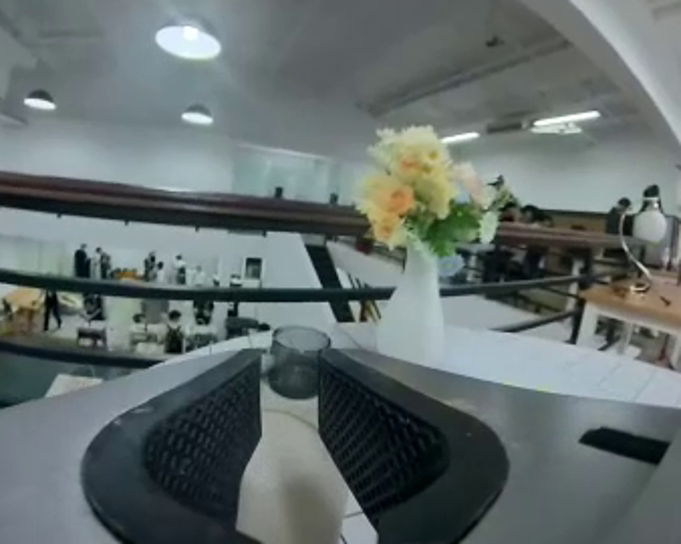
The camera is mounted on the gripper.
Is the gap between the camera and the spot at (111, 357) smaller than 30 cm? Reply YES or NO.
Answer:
NO
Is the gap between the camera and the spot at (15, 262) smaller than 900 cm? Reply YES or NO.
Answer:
YES
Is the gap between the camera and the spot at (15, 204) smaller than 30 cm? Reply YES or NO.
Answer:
NO
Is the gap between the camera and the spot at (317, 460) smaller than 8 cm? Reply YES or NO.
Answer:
NO
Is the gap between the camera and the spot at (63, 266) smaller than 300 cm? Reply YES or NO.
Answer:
NO
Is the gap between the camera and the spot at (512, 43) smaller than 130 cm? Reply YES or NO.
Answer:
NO
